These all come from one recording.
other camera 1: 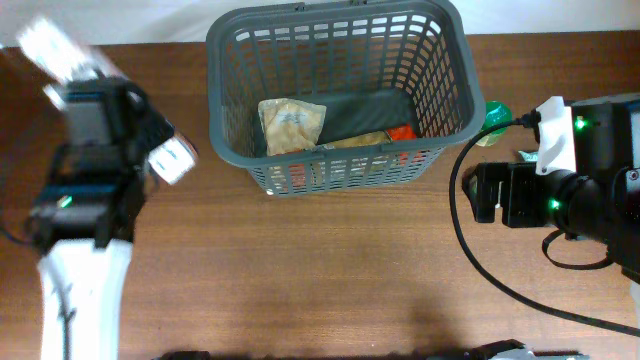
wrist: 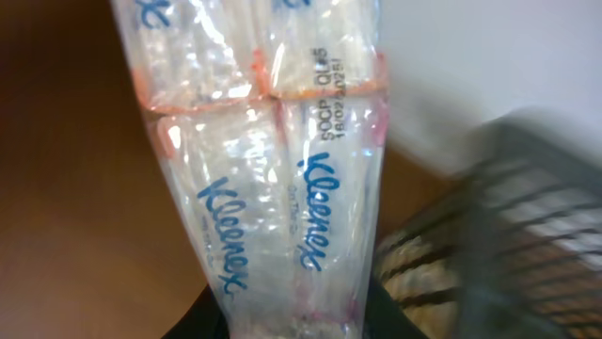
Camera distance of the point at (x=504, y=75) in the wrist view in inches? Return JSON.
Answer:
{"result_in": 16.1}
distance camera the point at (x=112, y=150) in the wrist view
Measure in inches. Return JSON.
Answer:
{"result_in": 17.0}
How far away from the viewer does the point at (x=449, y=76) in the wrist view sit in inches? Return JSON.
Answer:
{"result_in": 17.6}
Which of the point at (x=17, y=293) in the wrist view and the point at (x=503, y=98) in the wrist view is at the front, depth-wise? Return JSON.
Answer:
{"result": "point at (x=17, y=293) in the wrist view"}
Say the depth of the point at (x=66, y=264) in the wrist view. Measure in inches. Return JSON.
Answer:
{"result_in": 14.1}
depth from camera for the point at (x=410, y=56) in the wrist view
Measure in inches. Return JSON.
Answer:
{"result_in": 17.8}
